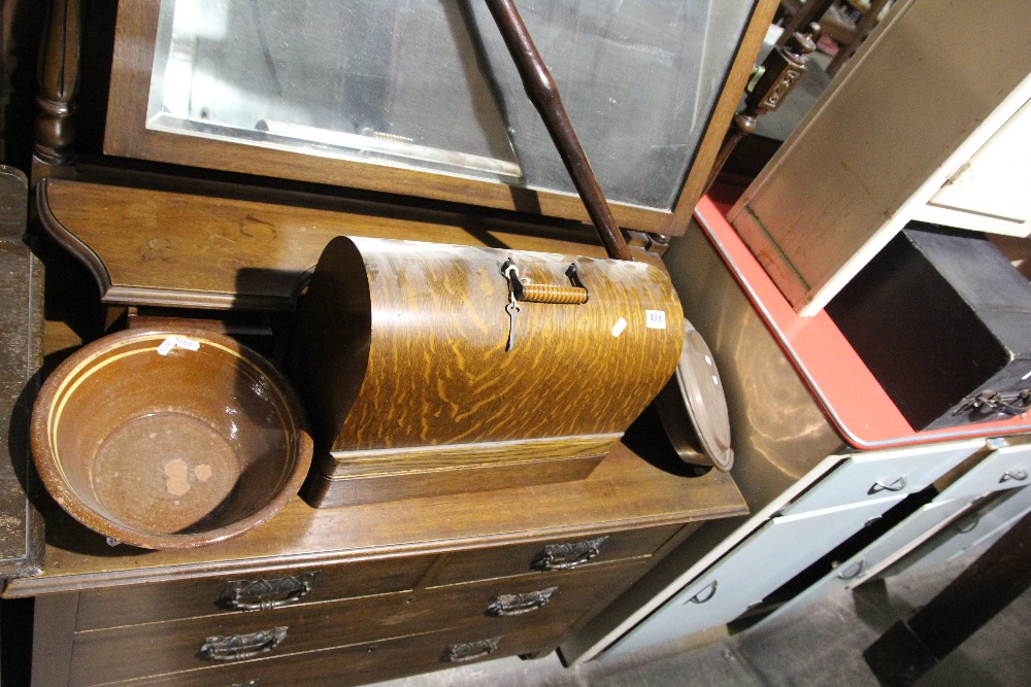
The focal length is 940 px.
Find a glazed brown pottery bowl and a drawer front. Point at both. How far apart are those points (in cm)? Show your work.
Glazed brown pottery bowl: at (170, 437), depth ≈ 118.8 cm
Drawer front: at (246, 592), depth ≈ 129.2 cm
Offset across the image ≈ 23.5 cm
Depth offset = 129.2 − 118.8 = 10.4 cm
Straight-line distance = √(offset across the image² + depth offset²) = √(23.5² + 10.4²) = 25.7 cm
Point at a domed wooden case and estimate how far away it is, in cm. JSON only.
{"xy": [461, 373], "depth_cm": 111.5}
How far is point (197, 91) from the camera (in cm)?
115.6
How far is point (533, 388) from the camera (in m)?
1.182
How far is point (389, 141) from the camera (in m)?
1.274
